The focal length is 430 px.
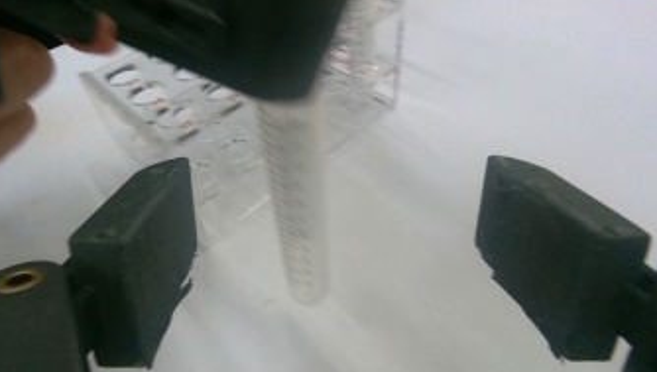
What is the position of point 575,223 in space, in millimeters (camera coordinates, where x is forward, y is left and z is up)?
(75, -42, -6)

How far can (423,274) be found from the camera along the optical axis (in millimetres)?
199

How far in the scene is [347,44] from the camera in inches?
9.30

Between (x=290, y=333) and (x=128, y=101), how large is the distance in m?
0.13

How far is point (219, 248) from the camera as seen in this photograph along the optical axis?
0.704ft

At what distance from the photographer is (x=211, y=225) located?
0.22 meters

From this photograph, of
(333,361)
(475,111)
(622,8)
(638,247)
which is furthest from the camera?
(622,8)

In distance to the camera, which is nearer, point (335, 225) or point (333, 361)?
point (333, 361)

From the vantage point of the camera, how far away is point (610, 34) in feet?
1.05

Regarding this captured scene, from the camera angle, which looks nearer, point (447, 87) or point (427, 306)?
point (427, 306)

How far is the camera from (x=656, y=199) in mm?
220

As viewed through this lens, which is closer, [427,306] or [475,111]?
[427,306]

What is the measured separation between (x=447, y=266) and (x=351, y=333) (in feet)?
0.18

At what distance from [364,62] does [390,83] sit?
43mm

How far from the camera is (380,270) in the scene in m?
0.20

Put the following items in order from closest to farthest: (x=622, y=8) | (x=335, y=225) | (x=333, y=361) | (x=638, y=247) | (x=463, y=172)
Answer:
(x=638, y=247) < (x=333, y=361) < (x=335, y=225) < (x=463, y=172) < (x=622, y=8)

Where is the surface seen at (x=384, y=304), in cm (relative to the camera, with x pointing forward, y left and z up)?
(19.0, -2.4, -5.2)

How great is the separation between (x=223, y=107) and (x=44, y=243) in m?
0.13

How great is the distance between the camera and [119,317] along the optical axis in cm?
6.9

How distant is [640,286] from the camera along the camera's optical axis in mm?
72

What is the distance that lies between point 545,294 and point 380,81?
0.23 metres

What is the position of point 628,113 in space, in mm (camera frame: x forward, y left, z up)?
(264, -179, 44)

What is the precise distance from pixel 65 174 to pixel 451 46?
11.12 inches
